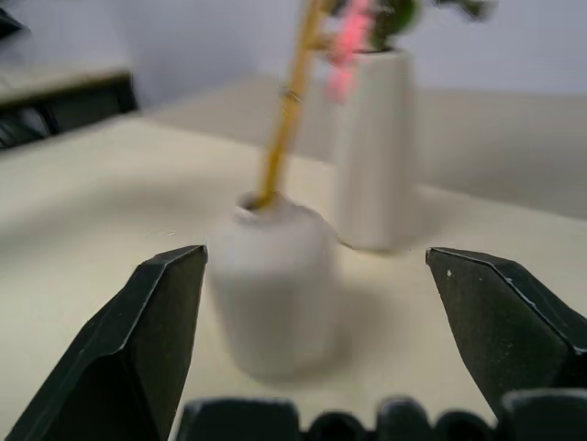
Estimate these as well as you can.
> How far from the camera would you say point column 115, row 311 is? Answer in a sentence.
The image puts point column 115, row 311 at a depth of 6.4 cm.
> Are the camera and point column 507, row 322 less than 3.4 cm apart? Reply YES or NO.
NO
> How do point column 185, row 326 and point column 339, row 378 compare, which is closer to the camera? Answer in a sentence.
Between point column 339, row 378 and point column 185, row 326, the nearer to the camera turns out to be point column 185, row 326.
